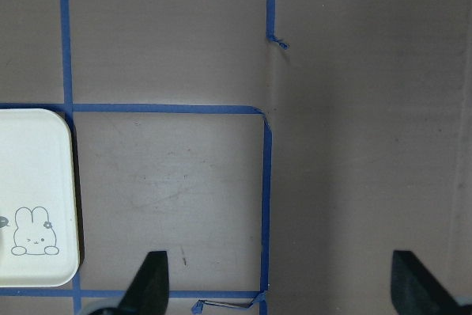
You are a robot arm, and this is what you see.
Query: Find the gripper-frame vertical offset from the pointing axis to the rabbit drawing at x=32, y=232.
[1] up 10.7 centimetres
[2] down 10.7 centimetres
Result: 2
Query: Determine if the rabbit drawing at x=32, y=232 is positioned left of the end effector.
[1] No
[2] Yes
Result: 2
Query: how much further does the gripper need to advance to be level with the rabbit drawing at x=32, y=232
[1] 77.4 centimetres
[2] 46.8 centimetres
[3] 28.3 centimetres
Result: 3
